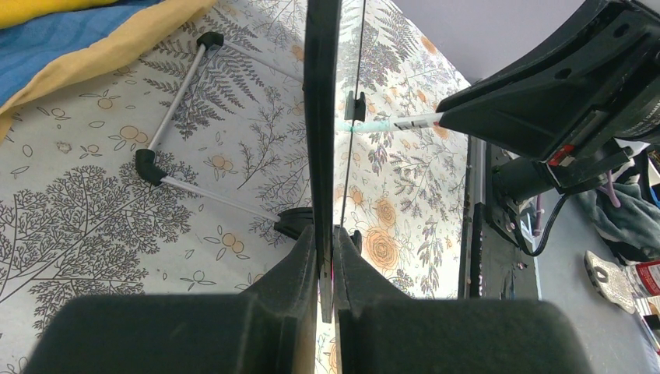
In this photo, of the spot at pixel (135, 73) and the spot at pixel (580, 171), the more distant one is the spot at pixel (580, 171).
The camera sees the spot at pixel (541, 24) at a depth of 620 millimetres.
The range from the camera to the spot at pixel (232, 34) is 318 millimetres.
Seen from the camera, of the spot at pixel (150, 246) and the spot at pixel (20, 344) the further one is the spot at pixel (150, 246).
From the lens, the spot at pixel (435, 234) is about 372 millimetres away.
